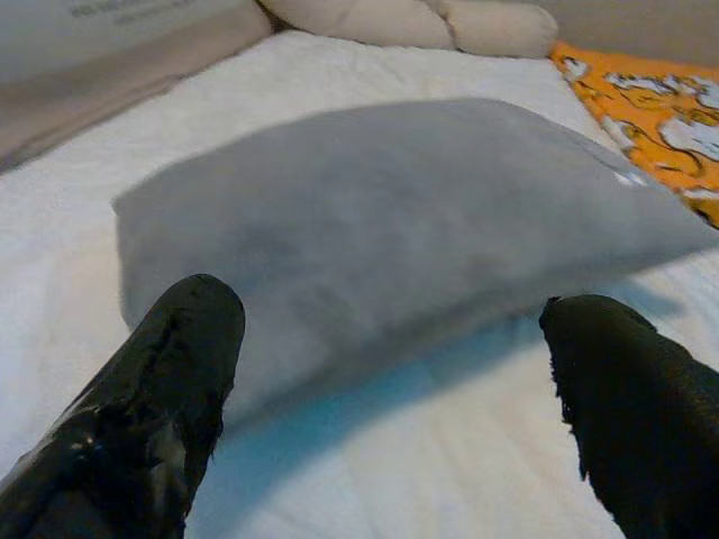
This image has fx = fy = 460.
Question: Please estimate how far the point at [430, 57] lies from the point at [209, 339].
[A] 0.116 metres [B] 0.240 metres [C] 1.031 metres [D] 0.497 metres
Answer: [C] 1.031 metres

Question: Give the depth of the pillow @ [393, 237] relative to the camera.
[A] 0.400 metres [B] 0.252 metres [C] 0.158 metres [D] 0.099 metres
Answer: [B] 0.252 metres

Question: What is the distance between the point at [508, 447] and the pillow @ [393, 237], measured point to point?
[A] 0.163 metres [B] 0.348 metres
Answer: [A] 0.163 metres

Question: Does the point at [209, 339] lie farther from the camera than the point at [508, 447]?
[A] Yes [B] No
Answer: [B] No

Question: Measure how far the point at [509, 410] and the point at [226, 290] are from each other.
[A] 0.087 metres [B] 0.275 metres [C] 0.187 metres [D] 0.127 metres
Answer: [B] 0.275 metres

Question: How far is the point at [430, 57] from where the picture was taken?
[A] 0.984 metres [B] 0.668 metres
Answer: [A] 0.984 metres

